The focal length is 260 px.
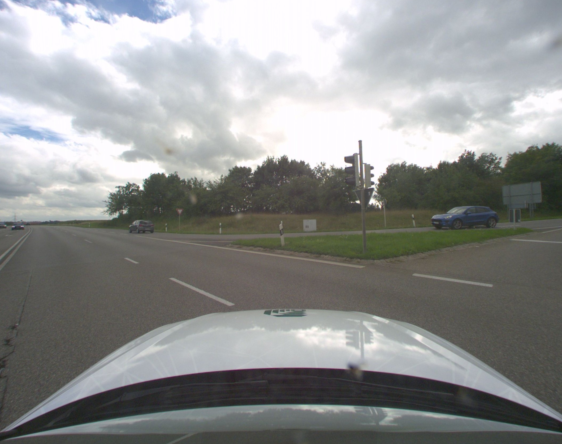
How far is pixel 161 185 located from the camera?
50.0 m

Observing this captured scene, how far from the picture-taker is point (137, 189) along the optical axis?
187ft

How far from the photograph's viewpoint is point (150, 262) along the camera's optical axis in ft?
29.5

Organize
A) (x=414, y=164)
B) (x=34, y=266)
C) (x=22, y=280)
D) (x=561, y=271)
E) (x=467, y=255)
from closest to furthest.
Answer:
(x=561, y=271) → (x=22, y=280) → (x=467, y=255) → (x=34, y=266) → (x=414, y=164)

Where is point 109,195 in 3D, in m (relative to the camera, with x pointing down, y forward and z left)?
(-6.11, 60.34, 40.30)

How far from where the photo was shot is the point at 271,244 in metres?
11.5

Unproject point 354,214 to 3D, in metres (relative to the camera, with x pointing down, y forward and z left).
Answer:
(-0.92, 32.77, -9.35)

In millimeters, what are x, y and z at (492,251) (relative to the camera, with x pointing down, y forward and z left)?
(994, 9073, -7415)

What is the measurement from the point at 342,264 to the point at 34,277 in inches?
341

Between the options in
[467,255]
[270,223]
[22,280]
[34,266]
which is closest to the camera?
[22,280]

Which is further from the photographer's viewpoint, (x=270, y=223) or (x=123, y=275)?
(x=270, y=223)

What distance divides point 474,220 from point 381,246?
13.5 metres

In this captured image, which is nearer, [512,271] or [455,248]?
[512,271]

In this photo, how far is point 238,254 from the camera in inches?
408

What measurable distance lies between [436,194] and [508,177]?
13.6 metres

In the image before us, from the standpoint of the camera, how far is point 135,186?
5646 cm

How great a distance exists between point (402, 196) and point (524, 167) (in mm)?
15777

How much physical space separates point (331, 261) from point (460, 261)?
3645mm

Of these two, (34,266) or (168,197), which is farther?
(168,197)

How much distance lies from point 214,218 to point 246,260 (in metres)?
28.8

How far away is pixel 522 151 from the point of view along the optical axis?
3414 cm

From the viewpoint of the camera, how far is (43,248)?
14831 mm

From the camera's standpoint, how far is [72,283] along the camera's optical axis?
6.29m
